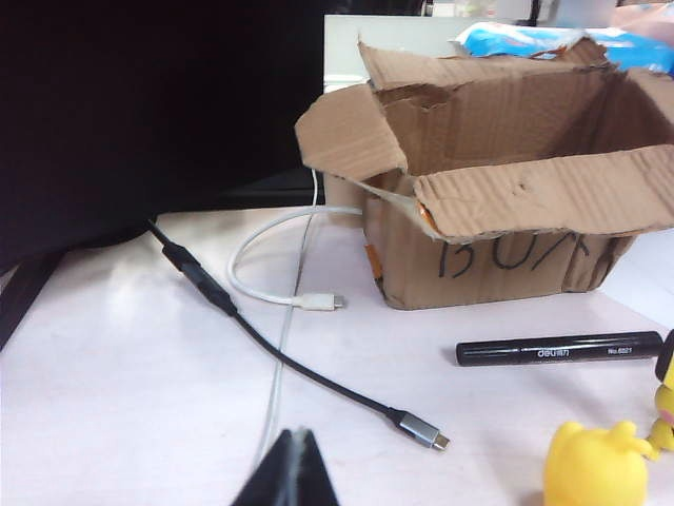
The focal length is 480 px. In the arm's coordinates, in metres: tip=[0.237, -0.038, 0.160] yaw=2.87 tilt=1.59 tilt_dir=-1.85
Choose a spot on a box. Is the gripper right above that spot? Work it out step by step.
Box: at (511, 173)
Where the gripper would land: below the picture
Gap right in the picture ≈ 0.102 m
Gap up in the picture ≈ 0.193 m
Picture right, in the arm's axes = (cos(yaw), sin(yaw)) = (cos(2.87), sin(2.87)) = (-0.963, 0.268)
Picture up, in the arm's axes = (-sin(yaw), cos(yaw)) = (-0.268, -0.963)
Move = gap right × picture right + gap up × picture up = 0.102 × (-0.963, 0.268) + 0.193 × (-0.268, -0.963) = (-0.150, -0.159) m
New position = tip + move = (0.237, -0.038) + (-0.150, -0.159) = (0.087, -0.197) m
Distance to move = √((-0.150)² + (-0.159)²) = 0.219 m
Lined up (within 0.02 m)? 0.219 ≥ 0.02, so no
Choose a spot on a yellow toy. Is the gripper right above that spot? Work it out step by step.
Yellow toy: at (595, 468)
Where the gripper would land: below the picture
Gap right in the picture ≈ 0.121 m
Gap up in the picture ≈ 0.074 m
Picture right, in the arm's axes = (cos(yaw), sin(yaw)) = (cos(2.87), sin(2.87)) = (-0.963, 0.268)
Picture up, in the arm's axes = (-sin(yaw), cos(yaw)) = (-0.268, -0.963)
Move = gap right × picture right + gap up × picture up = 0.121 × (-0.963, 0.268) + 0.074 × (-0.268, -0.963) = (-0.136, -0.039) m
New position = tip + move = (0.237, -0.038) + (-0.136, -0.039) = (0.101, -0.077) m
Distance to move = √((-0.136)² + (-0.039)²) = 0.141 m
Lined up (within 0.02 m)? 0.141 ≥ 0.02, so no
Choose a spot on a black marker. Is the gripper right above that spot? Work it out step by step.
Black marker: at (628, 345)
Where the gripper would land: below the picture
Gap right in the picture ≈ 0.201 m
Gap up in the picture ≈ 0.189 m
Picture right, in the arm's axes = (cos(yaw), sin(yaw)) = (cos(2.87), sin(2.87)) = (-0.963, 0.268)
Picture up, in the arm's axes = (-sin(yaw), cos(yaw)) = (-0.268, -0.963)
Move = gap right × picture right + gap up × picture up = 0.201 × (-0.963, 0.268) + 0.189 × (-0.268, -0.963) = (-0.244, -0.128) m
New position = tip + move = (0.237, -0.038) + (-0.244, -0.128) = (-0.007, -0.166) m
Distance to move = √((-0.244)² + (-0.128)²) = 0.276 m
Lined up (within 0.02 m)? 0.276 ≥ 0.02, so no
